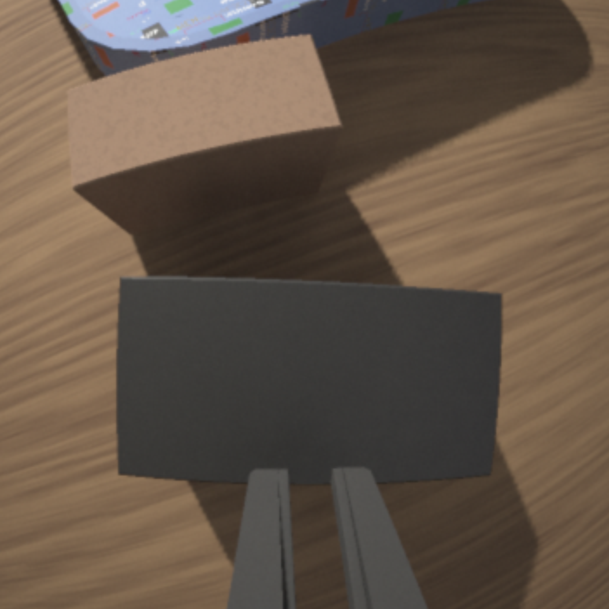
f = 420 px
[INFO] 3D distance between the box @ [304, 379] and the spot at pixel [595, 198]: 20.3 centimeters
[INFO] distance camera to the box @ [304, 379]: 10.9 centimeters
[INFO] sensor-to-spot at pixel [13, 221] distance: 16.1 centimeters
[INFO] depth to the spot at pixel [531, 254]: 18.4 centimeters
